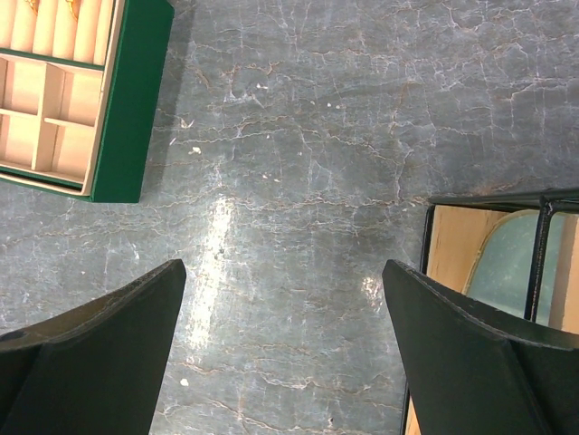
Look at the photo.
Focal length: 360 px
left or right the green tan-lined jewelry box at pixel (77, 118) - Left.
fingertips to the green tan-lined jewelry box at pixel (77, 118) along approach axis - 0.159 metres.
